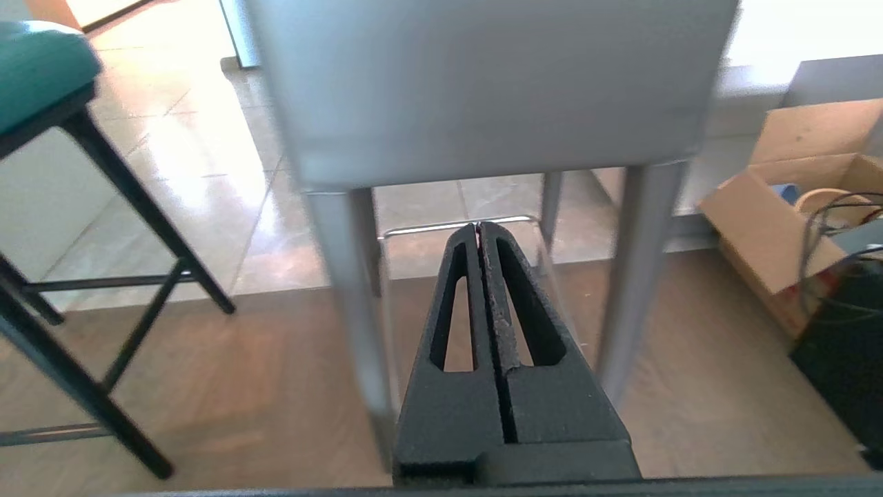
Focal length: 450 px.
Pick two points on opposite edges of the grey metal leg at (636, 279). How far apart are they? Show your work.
Actual size ≈ 5.2 cm
Edge pixels: (611, 273), (655, 284)
Size in the image = √((655 − 611)² + (284 − 273)²) = 45 px
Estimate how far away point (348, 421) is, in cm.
82.2
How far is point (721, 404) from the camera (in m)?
0.801
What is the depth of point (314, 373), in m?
0.904
